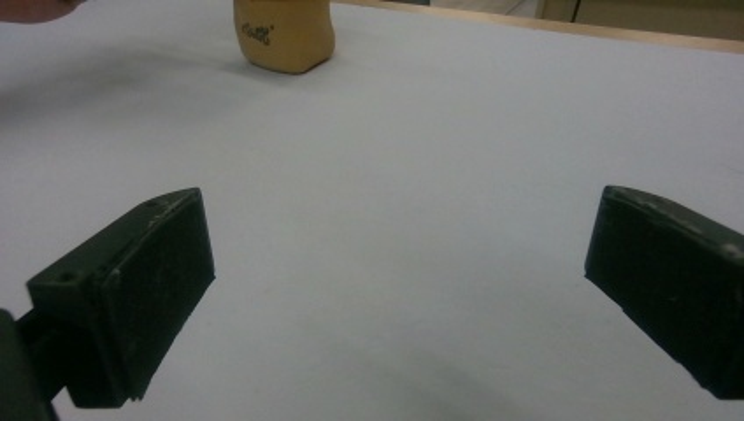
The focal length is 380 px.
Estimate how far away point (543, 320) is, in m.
0.142
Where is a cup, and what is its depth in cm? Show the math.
Position in the image: (283, 34)
Endpoints: (237, 36), (334, 36)
Size in the image = 334 − 237 = 97 px
Real size ≈ 8.1 cm
Depth = focal length × real size / size in the image = 380 × 8.1 / 97 = 31.7 cm
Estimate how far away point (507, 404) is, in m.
0.122
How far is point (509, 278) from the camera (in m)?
0.157
